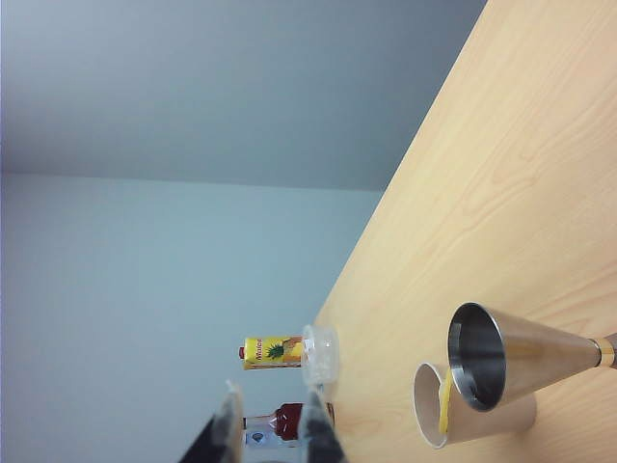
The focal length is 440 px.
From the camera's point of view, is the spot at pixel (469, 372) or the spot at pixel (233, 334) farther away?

spot at pixel (233, 334)

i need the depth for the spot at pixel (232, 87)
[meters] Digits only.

2.1

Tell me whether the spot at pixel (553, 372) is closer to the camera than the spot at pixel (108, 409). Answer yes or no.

yes

